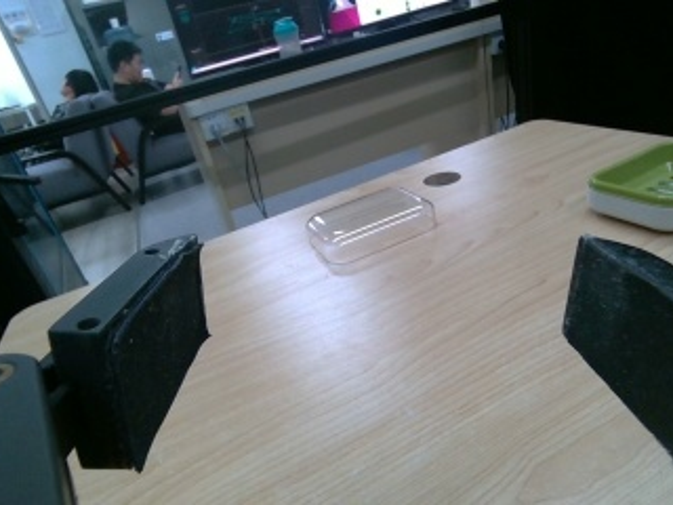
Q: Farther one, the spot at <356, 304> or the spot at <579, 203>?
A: spot at <579, 203>
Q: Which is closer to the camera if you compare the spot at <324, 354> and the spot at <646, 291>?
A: spot at <646, 291>
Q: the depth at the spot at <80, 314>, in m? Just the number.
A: 0.066
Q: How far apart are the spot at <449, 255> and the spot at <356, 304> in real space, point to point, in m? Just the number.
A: 0.107
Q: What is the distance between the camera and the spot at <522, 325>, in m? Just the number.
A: 0.338
